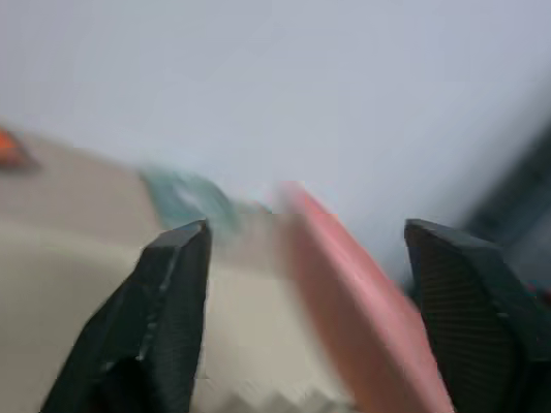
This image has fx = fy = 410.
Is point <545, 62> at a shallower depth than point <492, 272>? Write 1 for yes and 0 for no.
0
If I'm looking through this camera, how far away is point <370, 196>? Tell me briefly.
Depth: 34.0 inches.
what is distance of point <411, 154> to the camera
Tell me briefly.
Somewhere near 33.3 inches.
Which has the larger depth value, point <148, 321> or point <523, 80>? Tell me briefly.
Looks like point <523, 80>.
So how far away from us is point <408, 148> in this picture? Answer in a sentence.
Point <408, 148> sits about 32.7 inches away.
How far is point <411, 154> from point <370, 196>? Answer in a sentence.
The distance is about 4.8 inches.
